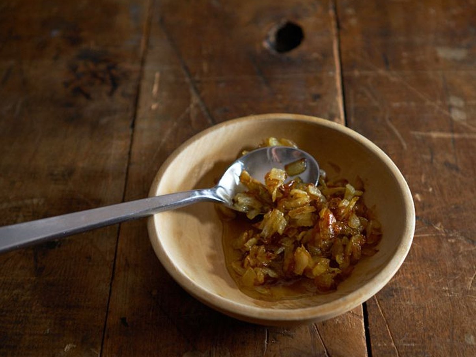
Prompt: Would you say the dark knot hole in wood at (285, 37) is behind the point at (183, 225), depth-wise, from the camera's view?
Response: yes

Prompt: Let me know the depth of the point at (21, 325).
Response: 400 mm

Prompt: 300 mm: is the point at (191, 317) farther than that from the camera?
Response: yes

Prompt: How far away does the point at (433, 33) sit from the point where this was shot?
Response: 539 mm

